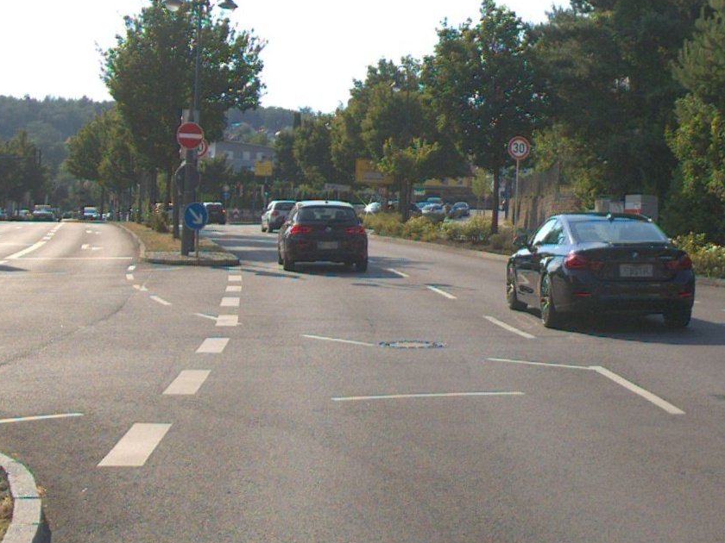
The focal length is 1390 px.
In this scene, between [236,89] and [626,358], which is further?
[236,89]

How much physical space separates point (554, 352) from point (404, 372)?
88.3 inches

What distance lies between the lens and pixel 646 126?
39.5 meters

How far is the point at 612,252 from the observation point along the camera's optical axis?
53.3 feet

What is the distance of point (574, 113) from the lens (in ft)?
132

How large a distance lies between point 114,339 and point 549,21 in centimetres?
3020

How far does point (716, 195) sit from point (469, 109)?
10031 millimetres

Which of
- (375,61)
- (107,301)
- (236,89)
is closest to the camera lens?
(107,301)

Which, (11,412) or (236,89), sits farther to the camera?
(236,89)

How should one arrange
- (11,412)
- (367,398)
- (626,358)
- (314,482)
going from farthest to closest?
(626,358) → (367,398) → (11,412) → (314,482)

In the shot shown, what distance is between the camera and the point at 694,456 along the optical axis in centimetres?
839

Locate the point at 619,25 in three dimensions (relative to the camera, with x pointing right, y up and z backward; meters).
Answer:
(7.56, 6.92, -40.44)

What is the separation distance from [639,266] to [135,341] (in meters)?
5.90

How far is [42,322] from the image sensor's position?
16.8m

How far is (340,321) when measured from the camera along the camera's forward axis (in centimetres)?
1745

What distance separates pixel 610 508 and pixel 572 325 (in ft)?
33.3

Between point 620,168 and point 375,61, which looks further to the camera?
point 375,61

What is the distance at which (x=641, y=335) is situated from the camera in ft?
52.6

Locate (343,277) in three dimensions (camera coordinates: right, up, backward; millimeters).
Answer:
(-363, -100, -27237)

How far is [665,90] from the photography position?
38724 millimetres

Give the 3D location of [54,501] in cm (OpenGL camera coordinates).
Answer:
(-152, -108, -708)

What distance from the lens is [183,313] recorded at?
1842 centimetres

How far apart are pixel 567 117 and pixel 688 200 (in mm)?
7779
